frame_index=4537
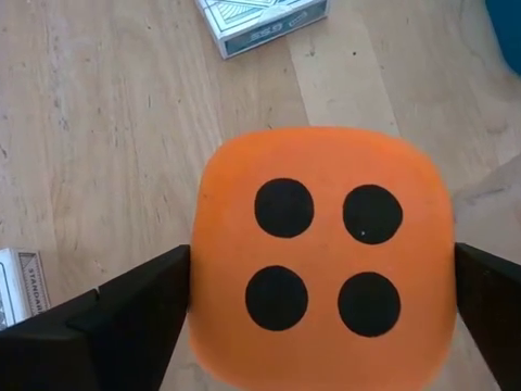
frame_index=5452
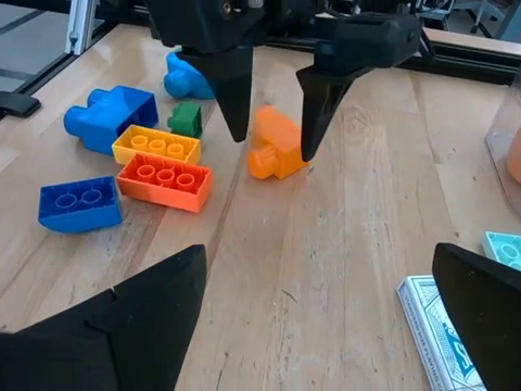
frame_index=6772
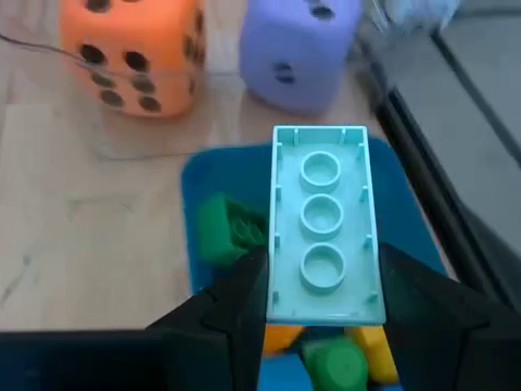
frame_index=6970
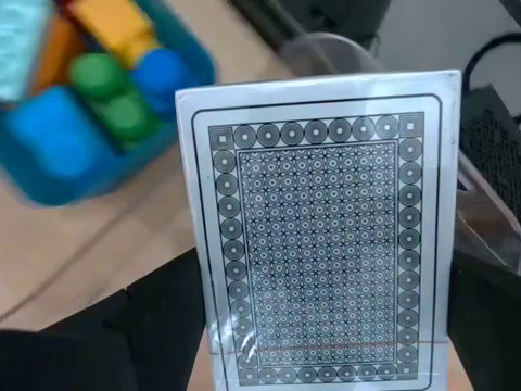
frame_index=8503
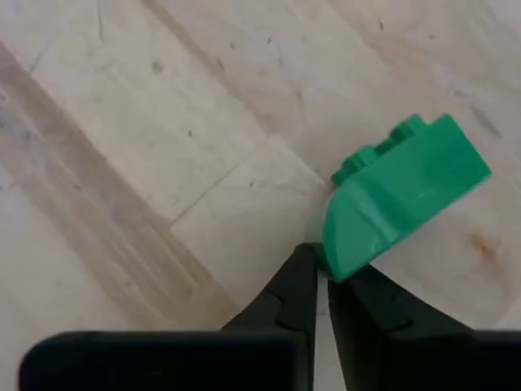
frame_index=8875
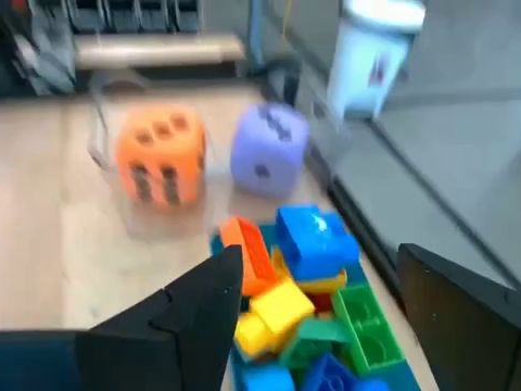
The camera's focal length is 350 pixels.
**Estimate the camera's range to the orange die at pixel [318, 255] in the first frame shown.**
95 millimeters

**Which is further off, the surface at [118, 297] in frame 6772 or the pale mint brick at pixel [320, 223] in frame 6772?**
the surface at [118, 297] in frame 6772

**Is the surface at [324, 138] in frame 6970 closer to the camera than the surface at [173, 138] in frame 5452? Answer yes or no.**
yes

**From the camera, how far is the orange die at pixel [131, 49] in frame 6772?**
229 millimeters

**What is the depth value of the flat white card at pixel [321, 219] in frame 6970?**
87 millimeters

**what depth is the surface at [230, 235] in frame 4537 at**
99 millimeters

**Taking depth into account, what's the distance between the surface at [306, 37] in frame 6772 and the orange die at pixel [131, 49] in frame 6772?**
115 millimeters

